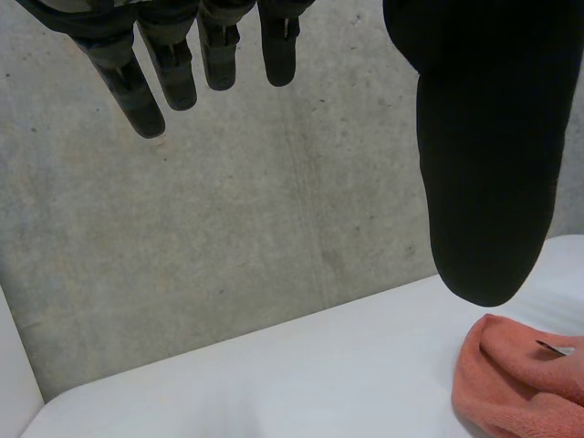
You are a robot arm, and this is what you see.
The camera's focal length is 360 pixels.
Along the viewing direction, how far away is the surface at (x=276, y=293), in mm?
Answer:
742mm
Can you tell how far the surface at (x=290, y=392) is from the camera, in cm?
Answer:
51.8cm
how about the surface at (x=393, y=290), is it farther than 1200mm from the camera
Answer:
no
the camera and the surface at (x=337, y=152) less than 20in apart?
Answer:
no
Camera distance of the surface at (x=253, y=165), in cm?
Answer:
70.1cm
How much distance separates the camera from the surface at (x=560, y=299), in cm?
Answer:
64.7cm
